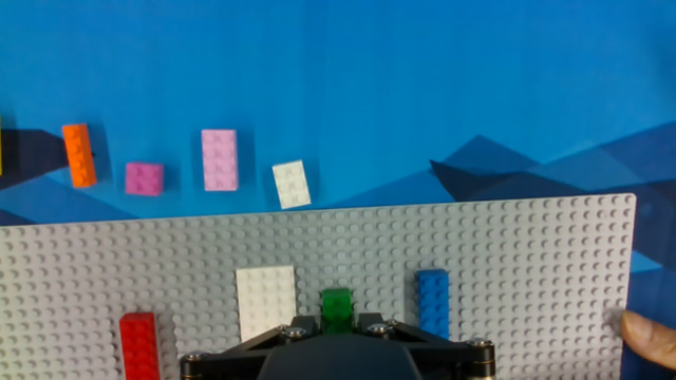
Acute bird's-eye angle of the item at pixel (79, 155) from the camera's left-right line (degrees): 85
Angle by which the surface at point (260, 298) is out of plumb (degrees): 88
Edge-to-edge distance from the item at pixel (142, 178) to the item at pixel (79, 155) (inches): 0.7
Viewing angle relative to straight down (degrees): 12
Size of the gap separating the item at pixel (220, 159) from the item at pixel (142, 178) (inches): 0.9
